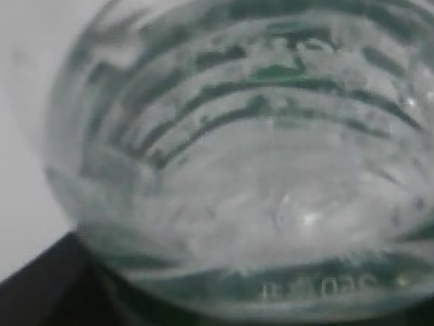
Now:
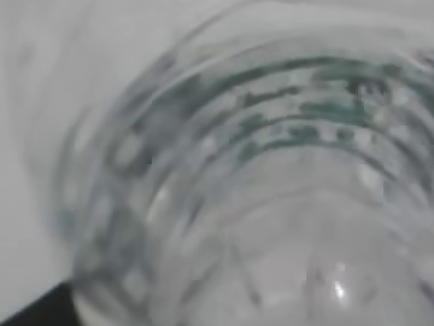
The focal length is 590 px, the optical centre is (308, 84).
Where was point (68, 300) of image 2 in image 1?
on the gripper
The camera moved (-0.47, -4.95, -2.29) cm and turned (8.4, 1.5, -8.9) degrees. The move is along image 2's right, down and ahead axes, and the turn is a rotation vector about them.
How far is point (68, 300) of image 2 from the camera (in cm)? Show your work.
Match in image 1: it moves with the camera, so can't triangulate
Depth by eye ≈ 7.9 cm
